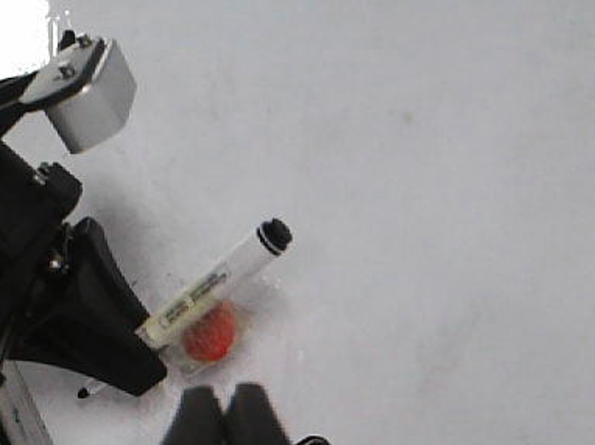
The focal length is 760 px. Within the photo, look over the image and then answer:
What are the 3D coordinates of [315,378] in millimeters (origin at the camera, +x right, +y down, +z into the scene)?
(8, 70, 340)

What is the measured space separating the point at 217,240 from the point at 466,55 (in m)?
0.15

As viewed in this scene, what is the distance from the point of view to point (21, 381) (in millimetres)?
409

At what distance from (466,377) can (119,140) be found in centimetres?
25.1

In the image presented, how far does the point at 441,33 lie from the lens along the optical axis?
38.6 cm

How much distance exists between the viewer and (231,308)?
14.23 inches

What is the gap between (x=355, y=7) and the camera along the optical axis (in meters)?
0.42

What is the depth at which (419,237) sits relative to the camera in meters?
0.35

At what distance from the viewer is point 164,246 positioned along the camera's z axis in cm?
40.8

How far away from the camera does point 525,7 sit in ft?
1.22

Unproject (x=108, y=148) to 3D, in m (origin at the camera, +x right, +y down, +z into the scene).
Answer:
(-0.115, -0.045, 0.457)

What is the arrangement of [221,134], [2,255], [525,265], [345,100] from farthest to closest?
1. [221,134]
2. [345,100]
3. [525,265]
4. [2,255]

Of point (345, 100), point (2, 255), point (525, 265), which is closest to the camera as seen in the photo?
point (2, 255)

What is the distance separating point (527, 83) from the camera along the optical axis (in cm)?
35.5

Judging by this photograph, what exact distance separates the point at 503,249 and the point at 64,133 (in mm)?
185

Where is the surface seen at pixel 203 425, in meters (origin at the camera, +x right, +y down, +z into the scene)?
(-0.012, 0.026, 0.095)

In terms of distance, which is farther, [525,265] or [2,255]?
[525,265]

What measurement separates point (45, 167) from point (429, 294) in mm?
193

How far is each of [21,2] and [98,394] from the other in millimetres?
321

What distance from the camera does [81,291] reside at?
0.31 m

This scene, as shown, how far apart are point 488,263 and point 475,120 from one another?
0.07 meters

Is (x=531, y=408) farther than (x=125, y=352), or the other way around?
(x=125, y=352)

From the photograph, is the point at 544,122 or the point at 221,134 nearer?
the point at 544,122
